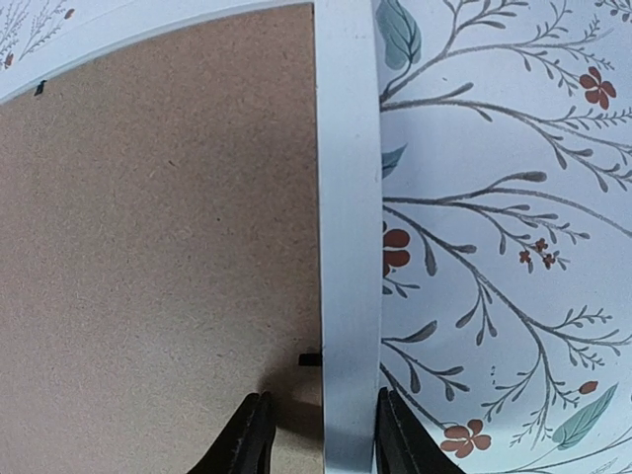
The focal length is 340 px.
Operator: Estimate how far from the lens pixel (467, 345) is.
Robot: 9.2 cm
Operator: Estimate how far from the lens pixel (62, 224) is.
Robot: 10.8 cm
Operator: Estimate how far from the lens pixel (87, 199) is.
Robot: 10.5 cm
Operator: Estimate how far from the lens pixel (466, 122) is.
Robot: 8.5 cm
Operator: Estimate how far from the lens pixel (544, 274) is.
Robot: 8.6 cm
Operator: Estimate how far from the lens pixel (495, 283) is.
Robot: 8.9 cm
